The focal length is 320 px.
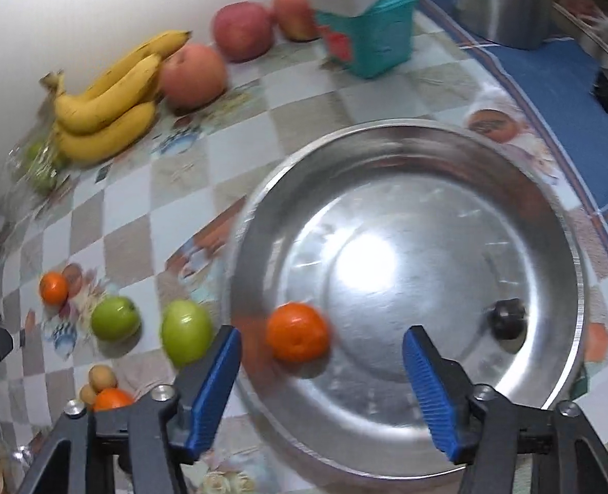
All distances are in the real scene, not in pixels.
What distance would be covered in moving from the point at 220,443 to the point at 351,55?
0.342 m

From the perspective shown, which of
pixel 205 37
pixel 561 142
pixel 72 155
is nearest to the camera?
pixel 561 142

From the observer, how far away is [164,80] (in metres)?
0.276

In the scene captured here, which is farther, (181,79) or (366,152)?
(181,79)

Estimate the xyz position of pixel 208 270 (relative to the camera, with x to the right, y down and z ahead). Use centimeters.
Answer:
(-7.5, 1.8, 23.7)

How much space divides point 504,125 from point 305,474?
31.5cm

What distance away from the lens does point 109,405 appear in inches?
7.33

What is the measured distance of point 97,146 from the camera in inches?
11.97

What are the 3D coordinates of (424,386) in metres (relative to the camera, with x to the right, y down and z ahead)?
(0.038, 0.044, 0.087)

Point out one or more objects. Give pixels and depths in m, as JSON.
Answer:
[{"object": "small dark plum", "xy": [506, 320], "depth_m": 0.158}, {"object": "round steel basin", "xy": [424, 142], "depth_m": 0.207}, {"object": "orange tangerine", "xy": [296, 332], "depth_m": 0.176}]

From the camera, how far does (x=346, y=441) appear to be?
16.2 centimetres

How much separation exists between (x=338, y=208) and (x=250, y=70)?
214 mm

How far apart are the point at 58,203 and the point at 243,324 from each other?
34.2 cm

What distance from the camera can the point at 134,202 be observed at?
0.282m

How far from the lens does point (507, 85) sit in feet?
0.768

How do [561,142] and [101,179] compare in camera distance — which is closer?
[561,142]

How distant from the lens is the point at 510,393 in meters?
0.151

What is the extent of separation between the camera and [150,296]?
0.798 feet
